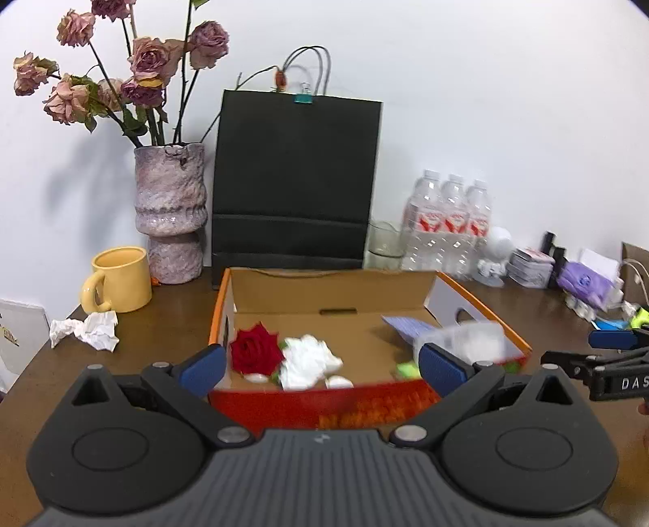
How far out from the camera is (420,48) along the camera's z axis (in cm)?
46.9

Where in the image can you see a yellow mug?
(120,280)

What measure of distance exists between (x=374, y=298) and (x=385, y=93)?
1.283 feet

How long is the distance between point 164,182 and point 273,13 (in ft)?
1.26

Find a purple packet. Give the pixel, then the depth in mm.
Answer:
[410,326], 382 mm

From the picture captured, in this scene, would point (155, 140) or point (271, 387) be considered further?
point (155, 140)

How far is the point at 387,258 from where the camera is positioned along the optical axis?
0.58 m

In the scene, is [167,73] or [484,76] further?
[484,76]

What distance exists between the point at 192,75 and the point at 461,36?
1.854ft

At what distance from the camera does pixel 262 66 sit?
1.513ft

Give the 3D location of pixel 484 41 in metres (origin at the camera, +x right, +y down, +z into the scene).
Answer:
(0.364, -0.521, 0.460)

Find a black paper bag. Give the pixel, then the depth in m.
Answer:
(294, 183), 0.453 m

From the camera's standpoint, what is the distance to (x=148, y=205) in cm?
41.5

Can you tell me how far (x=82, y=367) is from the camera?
268 millimetres

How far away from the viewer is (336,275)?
43.3 cm

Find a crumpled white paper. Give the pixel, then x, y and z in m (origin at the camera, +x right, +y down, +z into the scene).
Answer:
[87, 330], at (-0.312, 0.079, 0.307)

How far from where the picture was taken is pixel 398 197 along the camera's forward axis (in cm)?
59.8

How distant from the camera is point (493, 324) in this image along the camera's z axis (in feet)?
0.90

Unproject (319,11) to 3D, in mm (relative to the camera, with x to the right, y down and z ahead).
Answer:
(-6, -501, 421)

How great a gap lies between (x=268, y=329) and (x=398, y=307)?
21.0cm

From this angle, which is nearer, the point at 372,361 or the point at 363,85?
the point at 372,361
